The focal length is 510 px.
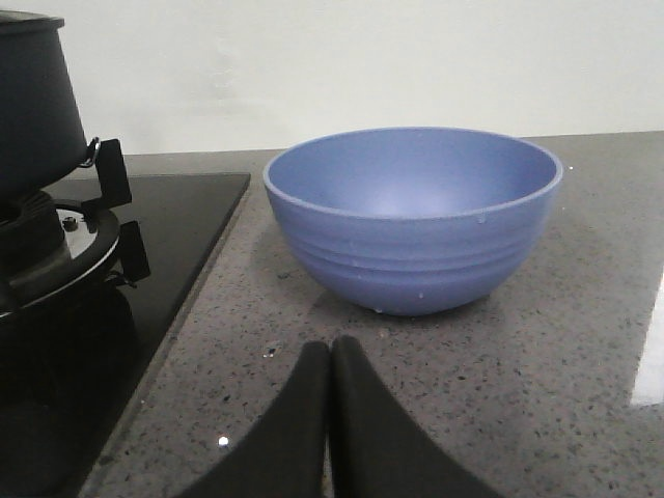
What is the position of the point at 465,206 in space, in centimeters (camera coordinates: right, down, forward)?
(8.1, -2.0, 31.9)

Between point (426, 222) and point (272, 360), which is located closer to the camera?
point (426, 222)

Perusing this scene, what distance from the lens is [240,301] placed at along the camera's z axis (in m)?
0.290

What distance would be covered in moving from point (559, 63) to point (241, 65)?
13.84 inches

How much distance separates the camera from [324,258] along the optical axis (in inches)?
8.95

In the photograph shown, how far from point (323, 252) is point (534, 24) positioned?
45.9 centimetres

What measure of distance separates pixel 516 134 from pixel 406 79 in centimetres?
14.8

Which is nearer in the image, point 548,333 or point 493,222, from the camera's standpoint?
point 493,222

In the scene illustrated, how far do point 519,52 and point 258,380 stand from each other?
489 millimetres

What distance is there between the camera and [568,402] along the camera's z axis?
0.683 feet

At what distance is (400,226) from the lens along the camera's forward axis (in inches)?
7.56

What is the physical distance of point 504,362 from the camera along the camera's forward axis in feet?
0.757

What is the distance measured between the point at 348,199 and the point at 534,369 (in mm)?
150

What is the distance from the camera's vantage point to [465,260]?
20.1 centimetres

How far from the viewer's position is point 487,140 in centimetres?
30.7

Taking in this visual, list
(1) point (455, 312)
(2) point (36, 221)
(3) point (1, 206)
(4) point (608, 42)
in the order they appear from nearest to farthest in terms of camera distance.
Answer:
(1) point (455, 312) < (3) point (1, 206) < (2) point (36, 221) < (4) point (608, 42)

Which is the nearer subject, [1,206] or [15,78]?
[15,78]

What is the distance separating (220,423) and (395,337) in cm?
9.2

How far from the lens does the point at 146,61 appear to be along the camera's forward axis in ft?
1.794

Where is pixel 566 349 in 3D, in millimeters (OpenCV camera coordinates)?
(107, 51, 238)

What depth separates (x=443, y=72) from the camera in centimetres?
56.7

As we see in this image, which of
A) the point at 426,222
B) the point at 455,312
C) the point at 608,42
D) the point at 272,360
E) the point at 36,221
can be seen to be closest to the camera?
the point at 426,222

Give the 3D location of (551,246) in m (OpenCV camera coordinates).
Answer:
(0.139, 0.005, 0.330)
